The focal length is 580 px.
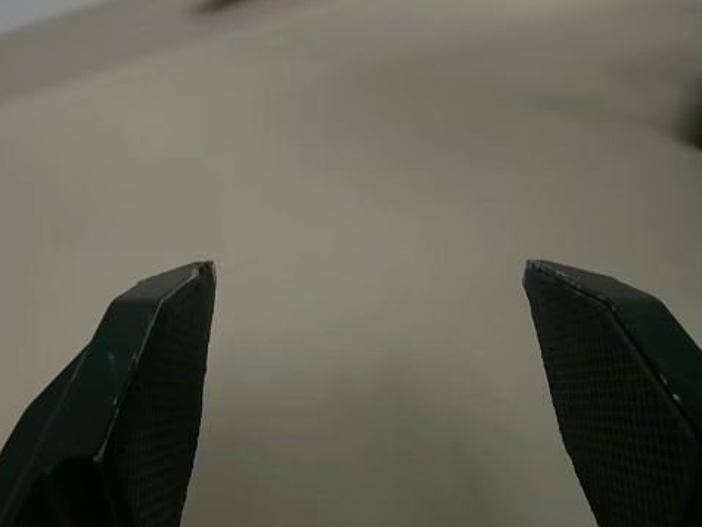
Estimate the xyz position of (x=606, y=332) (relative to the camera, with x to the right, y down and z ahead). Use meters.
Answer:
(0.033, 0.009, 0.077)

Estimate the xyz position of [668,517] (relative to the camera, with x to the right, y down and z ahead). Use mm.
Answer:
(35, 28, 67)

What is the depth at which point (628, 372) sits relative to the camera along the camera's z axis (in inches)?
2.85

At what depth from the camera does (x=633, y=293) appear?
0.082 meters

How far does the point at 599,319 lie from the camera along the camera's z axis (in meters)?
0.079

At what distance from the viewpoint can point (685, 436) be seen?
64mm

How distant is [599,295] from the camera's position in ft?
0.264

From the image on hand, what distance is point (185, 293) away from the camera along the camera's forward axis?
3.38 inches

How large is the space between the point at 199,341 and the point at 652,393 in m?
0.063

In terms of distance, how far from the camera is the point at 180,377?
0.081 metres

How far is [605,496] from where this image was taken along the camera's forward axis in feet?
0.264

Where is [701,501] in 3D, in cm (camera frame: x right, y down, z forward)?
(3.6, 2.4, 6.3)

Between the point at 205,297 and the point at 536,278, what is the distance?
0.056 m

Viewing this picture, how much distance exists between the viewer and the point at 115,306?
7.5 centimetres
